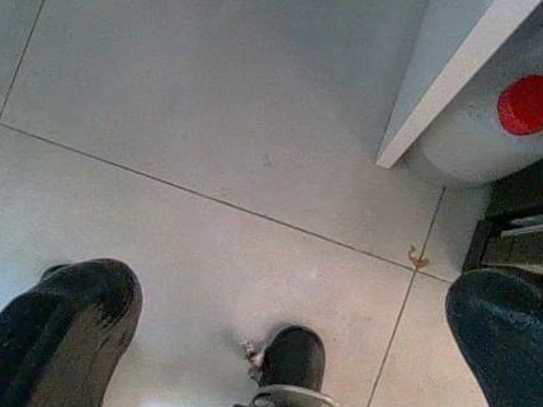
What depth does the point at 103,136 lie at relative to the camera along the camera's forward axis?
664 mm

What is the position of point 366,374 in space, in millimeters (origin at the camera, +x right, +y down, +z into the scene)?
(116, 211, 622)

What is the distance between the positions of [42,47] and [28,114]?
0.093 meters

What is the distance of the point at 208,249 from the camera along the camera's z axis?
2.105ft

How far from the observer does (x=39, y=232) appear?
0.659m

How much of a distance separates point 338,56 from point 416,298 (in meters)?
0.315

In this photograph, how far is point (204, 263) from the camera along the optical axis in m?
0.641

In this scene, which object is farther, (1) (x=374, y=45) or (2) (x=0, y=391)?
(1) (x=374, y=45)

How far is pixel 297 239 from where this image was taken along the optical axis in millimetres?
636

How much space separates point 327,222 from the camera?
63.7 cm

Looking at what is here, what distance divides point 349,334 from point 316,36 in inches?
14.68

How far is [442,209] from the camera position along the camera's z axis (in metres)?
0.631

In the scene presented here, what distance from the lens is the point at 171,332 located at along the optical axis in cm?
63.5

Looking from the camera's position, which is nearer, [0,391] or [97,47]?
[0,391]

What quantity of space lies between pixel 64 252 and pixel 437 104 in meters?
0.490

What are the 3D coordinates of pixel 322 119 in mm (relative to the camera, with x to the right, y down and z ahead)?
(64, -103, 643)

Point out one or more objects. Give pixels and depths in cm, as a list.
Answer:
- red cap (522,109): 41.8 cm
